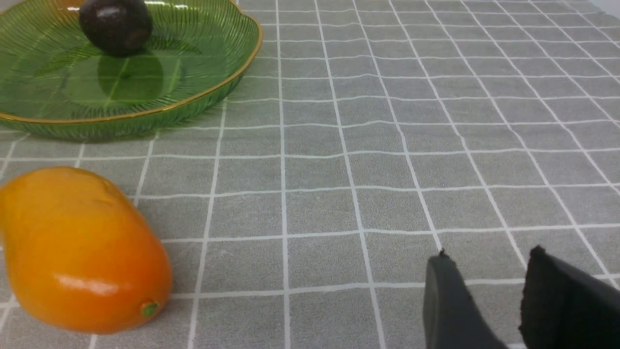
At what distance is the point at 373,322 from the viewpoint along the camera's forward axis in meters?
0.234

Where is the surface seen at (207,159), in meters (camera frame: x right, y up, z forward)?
(-0.084, 0.017, 0.330)

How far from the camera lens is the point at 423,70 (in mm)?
462

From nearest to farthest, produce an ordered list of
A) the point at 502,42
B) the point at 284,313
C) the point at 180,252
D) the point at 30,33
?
the point at 284,313
the point at 180,252
the point at 30,33
the point at 502,42

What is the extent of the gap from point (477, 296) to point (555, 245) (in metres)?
0.076

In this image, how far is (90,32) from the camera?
41.1 cm

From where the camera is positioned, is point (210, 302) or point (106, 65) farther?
point (106, 65)

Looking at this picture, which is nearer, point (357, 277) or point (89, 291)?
point (89, 291)

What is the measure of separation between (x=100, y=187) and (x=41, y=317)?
2.69 inches

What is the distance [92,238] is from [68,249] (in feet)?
0.034

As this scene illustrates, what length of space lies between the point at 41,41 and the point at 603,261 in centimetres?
50.8

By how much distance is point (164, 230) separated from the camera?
0.275 meters

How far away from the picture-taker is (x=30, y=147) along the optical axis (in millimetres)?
330

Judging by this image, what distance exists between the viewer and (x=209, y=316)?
0.760ft

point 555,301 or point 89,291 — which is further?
point 89,291

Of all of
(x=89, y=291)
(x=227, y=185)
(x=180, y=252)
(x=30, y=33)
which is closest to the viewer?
(x=89, y=291)

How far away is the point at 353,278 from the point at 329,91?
0.215 meters

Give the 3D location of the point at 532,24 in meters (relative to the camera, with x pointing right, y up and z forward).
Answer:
(0.280, 0.208, 0.582)

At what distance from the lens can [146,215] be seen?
0.284m

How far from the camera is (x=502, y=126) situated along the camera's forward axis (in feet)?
1.273

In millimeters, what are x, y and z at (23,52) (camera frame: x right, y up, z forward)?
(-275, 121, 408)

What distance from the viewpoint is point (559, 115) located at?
1.337 ft

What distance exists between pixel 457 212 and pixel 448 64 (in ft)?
0.766
